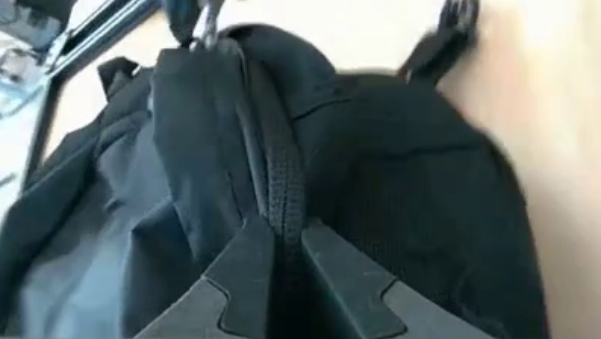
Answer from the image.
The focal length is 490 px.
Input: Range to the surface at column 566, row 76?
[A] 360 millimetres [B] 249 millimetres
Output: [B]
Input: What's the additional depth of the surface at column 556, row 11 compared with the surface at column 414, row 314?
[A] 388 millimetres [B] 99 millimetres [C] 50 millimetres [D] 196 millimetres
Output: [D]
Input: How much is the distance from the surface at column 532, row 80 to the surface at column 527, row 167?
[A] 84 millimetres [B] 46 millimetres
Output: [B]
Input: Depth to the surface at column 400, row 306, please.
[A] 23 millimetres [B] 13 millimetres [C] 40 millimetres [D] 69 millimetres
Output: [D]
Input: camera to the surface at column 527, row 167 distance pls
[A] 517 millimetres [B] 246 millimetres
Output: [B]
